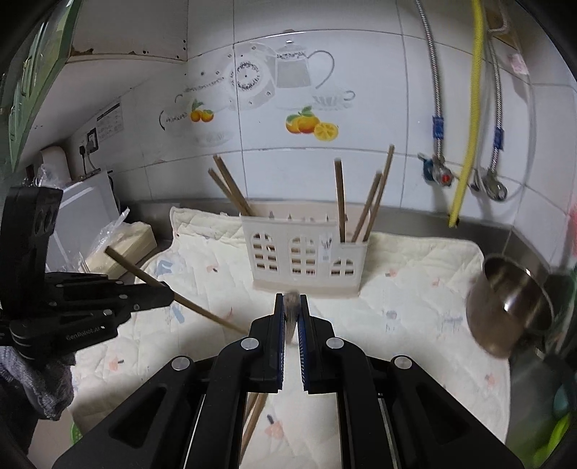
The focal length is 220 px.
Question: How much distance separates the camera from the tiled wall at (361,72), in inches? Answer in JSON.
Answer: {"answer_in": 11.5}

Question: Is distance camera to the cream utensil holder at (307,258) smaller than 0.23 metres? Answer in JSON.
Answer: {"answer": false}

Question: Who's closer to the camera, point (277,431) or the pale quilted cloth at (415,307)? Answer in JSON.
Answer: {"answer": "point (277,431)"}

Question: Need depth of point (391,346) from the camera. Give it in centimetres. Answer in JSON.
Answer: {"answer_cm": 27.0}

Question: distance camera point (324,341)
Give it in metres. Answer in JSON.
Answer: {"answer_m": 0.077}

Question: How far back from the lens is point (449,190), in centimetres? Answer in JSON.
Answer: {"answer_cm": 35.4}

